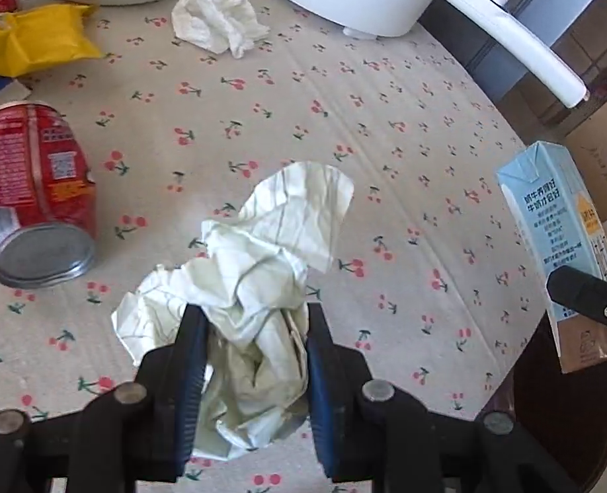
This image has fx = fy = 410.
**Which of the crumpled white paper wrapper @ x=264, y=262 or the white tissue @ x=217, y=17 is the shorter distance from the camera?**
The crumpled white paper wrapper is nearer the lens.

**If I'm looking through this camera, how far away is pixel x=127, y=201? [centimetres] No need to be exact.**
It's about 20cm away.

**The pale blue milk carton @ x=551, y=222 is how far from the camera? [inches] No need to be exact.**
Roughly 7in from the viewpoint.

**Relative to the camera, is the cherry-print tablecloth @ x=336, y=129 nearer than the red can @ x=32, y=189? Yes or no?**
no

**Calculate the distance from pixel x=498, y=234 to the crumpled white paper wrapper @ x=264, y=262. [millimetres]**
It's about 268mm.

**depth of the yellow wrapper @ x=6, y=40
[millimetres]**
157mm.

